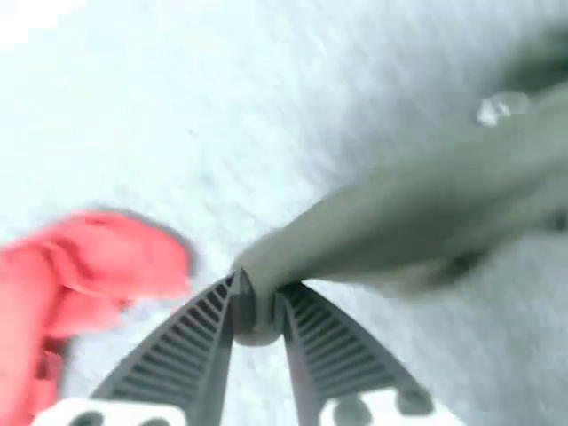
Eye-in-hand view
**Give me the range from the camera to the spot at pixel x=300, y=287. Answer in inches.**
The spot at pixel x=300, y=287 sits about 4.9 inches away.

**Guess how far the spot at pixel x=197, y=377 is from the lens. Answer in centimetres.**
Its depth is about 8.5 centimetres.

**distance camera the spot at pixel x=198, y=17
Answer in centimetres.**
The spot at pixel x=198, y=17 sits about 33.3 centimetres away.

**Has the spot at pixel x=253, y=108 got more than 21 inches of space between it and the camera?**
no

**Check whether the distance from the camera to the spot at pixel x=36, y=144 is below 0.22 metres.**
no

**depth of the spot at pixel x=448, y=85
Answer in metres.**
It's 0.283 metres away.

